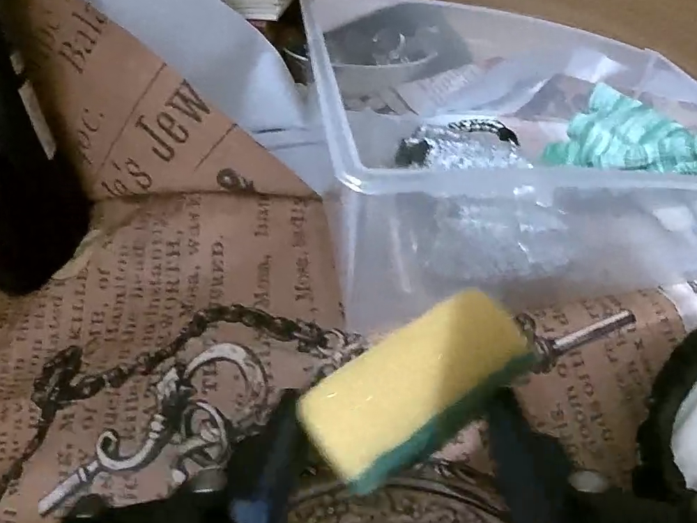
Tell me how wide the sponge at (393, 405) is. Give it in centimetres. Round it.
Around 3 cm, I'd say.

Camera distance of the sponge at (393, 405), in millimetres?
Close to 98 mm.

